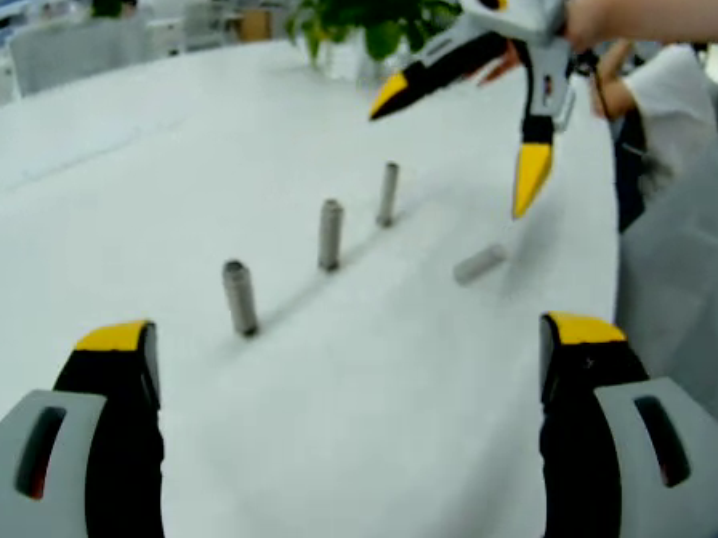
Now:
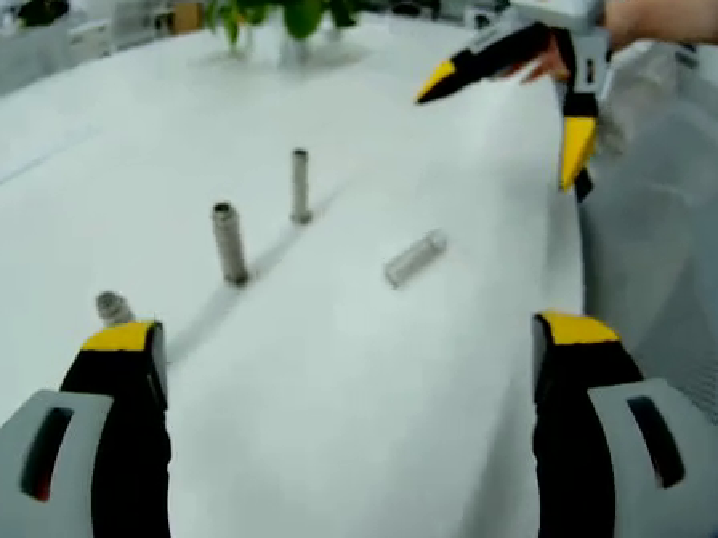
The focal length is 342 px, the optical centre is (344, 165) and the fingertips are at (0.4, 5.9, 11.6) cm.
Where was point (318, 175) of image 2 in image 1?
[406, 184]
